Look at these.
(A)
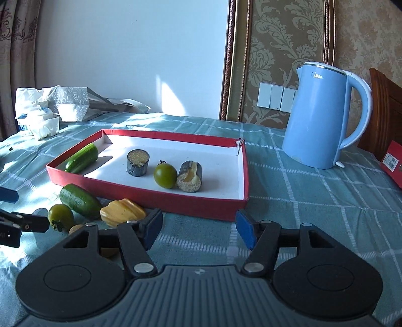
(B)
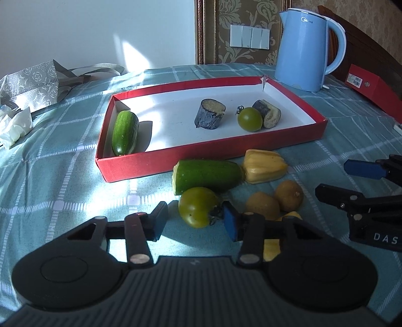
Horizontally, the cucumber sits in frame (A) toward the left.
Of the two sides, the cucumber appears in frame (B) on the left.
